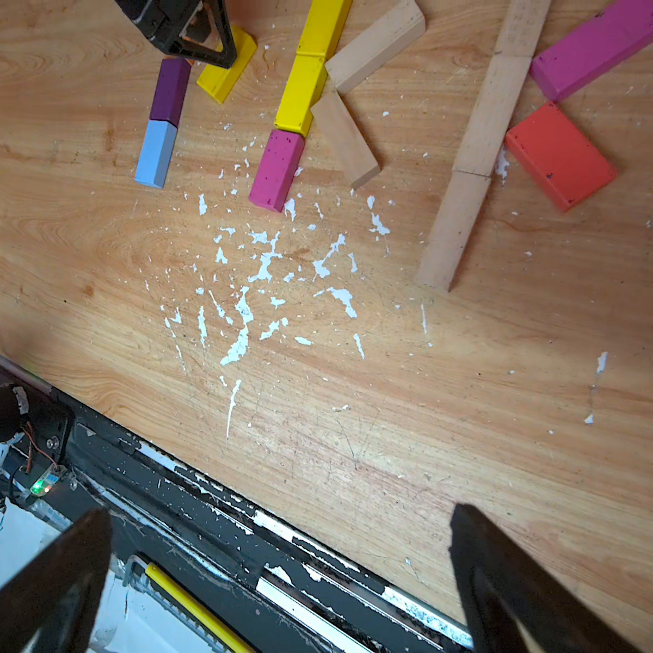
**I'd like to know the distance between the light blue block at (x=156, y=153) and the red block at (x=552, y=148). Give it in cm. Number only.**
33.8

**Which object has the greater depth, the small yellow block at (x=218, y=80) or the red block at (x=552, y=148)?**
small yellow block

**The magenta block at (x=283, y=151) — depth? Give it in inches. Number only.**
12.3

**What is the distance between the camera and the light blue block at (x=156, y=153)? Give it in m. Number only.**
0.377

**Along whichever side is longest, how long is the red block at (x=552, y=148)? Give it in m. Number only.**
0.060

